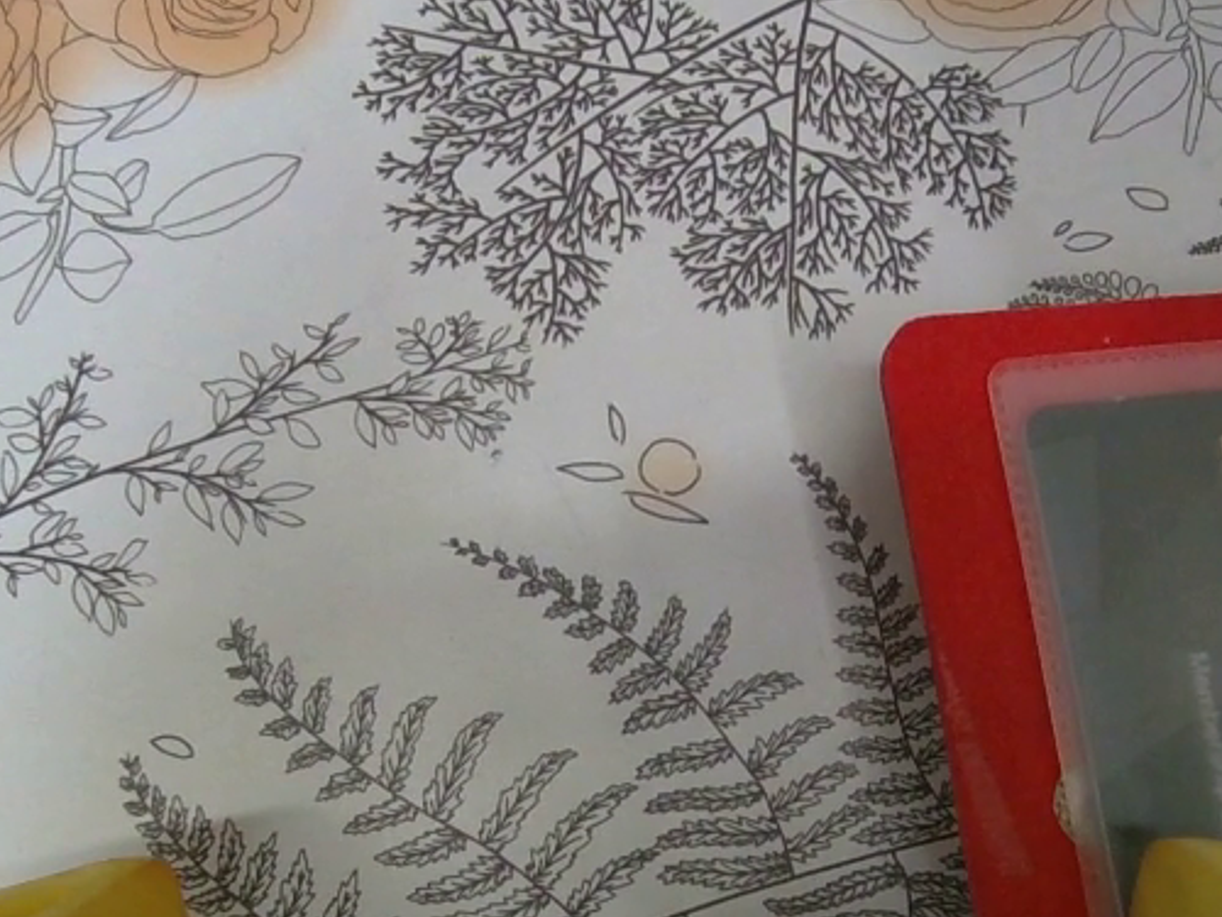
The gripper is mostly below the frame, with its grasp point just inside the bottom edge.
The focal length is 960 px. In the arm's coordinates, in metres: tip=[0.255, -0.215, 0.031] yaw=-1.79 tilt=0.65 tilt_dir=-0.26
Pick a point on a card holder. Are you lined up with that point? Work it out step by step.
Card holder: at (961, 695)
Spot straight below the gripper: (652, 873)
Error right in the picture ≈ 0.033 m
Error up in the picture ≈ 0.020 m
Picture right, in the arm's axes = (cos(yaw), sin(yaw)) = (cos(-1.79), sin(-1.79)) = (-0.217, -0.976)
Picture up, in the arm's axes = (-sin(yaw), cos(yaw)) = (0.976, -0.217)
Move = error right × picture right + error up × picture up = 0.033 × (-0.217, -0.976) + 0.020 × (0.976, -0.217) = (0.012, -0.037) m
Goal = tip + move = (0.255, -0.215) + (0.012, -0.037) = (0.267, -0.252) m
Distance to move = √(0.012² + (-0.037)²) = 0.039 m
Lined up (within 0.02 m)? 0.039 ≥ 0.02, so no
